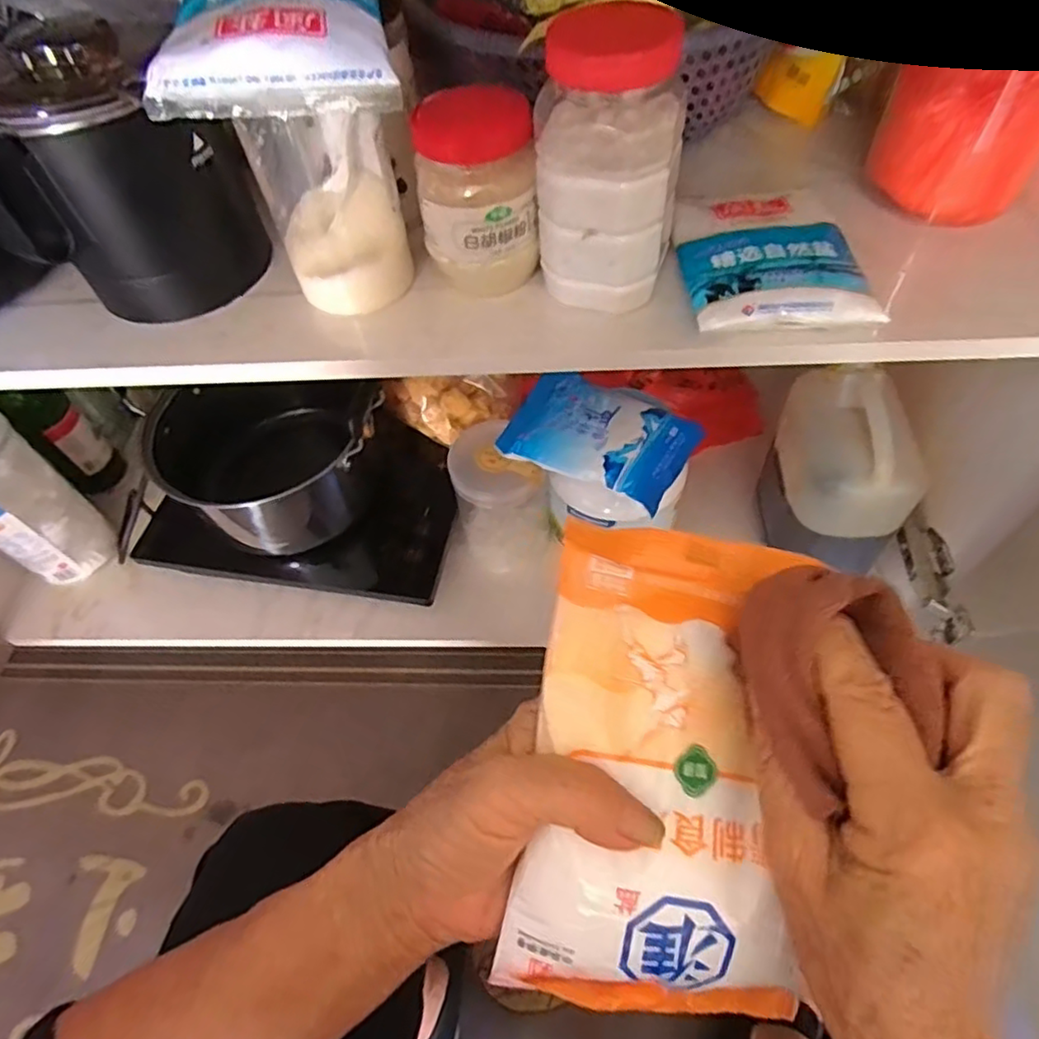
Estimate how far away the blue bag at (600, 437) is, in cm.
60.6
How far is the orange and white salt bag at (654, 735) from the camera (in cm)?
23.7
